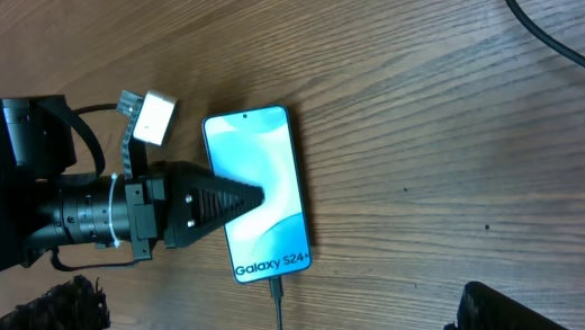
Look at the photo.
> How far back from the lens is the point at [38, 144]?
26.5 centimeters
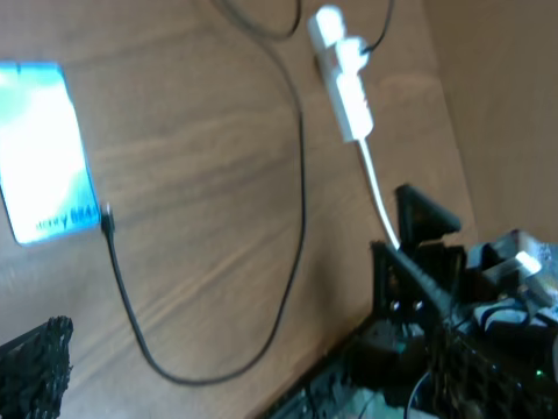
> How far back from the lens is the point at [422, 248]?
43.7 centimeters
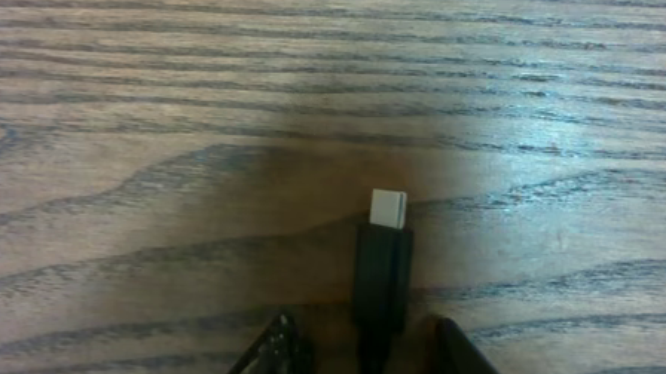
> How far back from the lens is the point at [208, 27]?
10.8 centimeters
